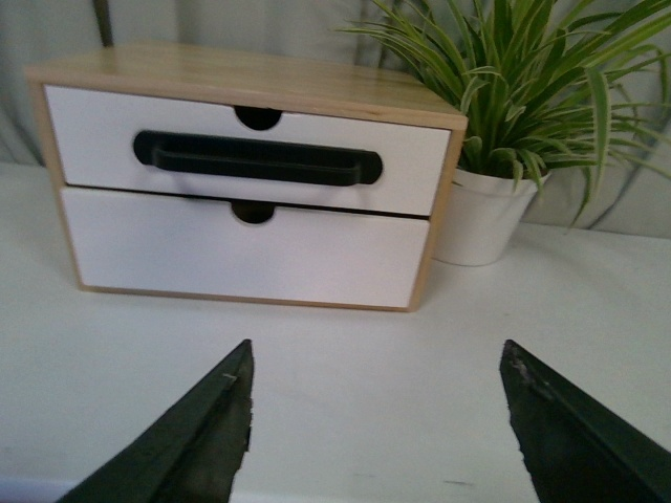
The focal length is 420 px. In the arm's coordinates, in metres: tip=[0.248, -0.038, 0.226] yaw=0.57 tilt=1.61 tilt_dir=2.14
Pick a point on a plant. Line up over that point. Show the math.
Plant: pixel (509, 100)
Going straight down, the gripper lands: below the picture
Gap right in the picture: about 0.169 m
Gap up in the picture: about 0.377 m
Picture right, in the arm's axes = (cos(yaw), sin(yaw)) = (cos(0.57), sin(0.57)) = (0.842, 0.540)
Picture up, in the arm's axes = (-sin(yaw), cos(yaw)) = (-0.540, 0.842)
Move = gap right * picture right + gap up * picture up = 0.169 * (0.842, 0.540) + 0.377 * (-0.540, 0.842) = (-0.061, 0.409) m
New position = tip + move = (0.248, -0.038) + (-0.061, 0.409) = (0.187, 0.371) m
Length of the move = sqrt((-0.061)^2 + 0.409^2) = 0.414 m
Lined up already (within 0.02 m)? 0.414 >= 0.02, so no
